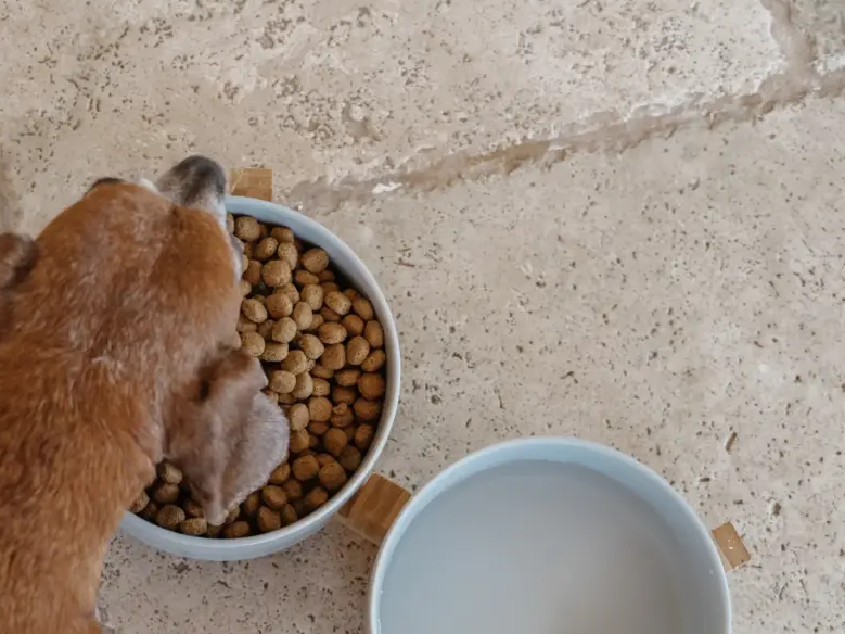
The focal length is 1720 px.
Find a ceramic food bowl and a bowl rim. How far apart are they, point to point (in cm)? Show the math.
Ceramic food bowl: pixel (382, 430), depth: about 75.7 cm
Bowl rim: pixel (396, 537), depth: about 75.7 cm
Difference in the image plane: about 4.8 cm
Depth difference = 75.7 - 75.7 = 0.0 cm
Distance = sqrt(difference in the image plane^2 + depth difference^2) = sqrt(4.8^2 + 0.0^2) = 4.8 cm
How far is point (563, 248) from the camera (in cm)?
84.7
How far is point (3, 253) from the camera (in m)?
0.660
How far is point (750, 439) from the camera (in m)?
0.834
